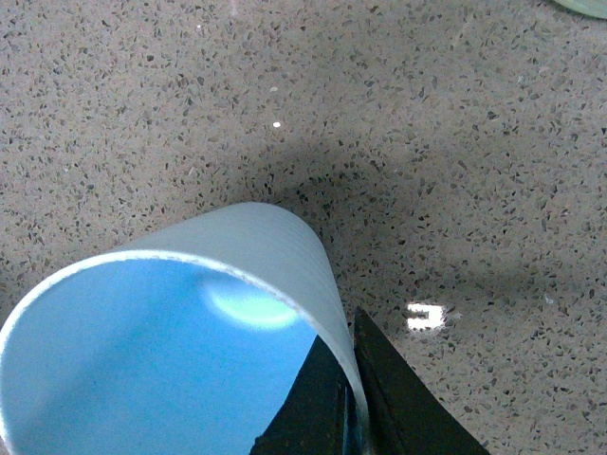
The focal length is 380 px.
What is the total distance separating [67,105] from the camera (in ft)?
0.528

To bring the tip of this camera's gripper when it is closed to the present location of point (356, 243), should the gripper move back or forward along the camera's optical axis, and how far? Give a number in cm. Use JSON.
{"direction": "forward", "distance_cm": 5.0}

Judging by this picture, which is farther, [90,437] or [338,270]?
[338,270]

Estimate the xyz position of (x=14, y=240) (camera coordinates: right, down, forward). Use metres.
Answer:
(-0.130, 0.004, 0.168)

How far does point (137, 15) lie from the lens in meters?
0.155

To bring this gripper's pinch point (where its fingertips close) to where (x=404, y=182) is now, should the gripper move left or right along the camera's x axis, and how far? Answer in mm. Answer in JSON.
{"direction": "right", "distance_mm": 31}

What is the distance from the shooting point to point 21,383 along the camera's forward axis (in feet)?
0.255

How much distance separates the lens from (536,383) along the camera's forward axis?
0.481 ft

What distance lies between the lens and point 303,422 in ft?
0.201

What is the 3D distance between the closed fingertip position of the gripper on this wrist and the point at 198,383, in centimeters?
5.9

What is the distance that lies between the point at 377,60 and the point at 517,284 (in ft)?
0.336

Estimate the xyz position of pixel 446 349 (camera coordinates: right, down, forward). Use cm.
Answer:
(5.7, 4.7, 15.0)

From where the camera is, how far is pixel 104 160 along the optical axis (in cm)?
16.1

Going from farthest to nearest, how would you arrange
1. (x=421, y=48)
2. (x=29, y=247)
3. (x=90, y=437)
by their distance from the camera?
(x=29, y=247), (x=421, y=48), (x=90, y=437)

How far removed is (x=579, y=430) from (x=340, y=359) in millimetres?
139

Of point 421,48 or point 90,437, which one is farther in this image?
point 421,48

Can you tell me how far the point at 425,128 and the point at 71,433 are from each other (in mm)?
145

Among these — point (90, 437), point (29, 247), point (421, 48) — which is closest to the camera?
point (90, 437)

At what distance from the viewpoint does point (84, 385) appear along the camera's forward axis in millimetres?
96

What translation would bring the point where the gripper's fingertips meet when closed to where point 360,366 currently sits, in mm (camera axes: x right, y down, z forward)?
(4, 5, -23)

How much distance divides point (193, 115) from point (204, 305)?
0.078 meters

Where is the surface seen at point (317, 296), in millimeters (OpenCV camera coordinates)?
(3, 13, 79)

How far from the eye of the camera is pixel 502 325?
0.481 ft

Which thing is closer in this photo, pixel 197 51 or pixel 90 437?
pixel 90 437

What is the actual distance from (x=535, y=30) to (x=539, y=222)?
71 millimetres

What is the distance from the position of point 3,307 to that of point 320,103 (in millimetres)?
169

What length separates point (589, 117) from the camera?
0.138 m
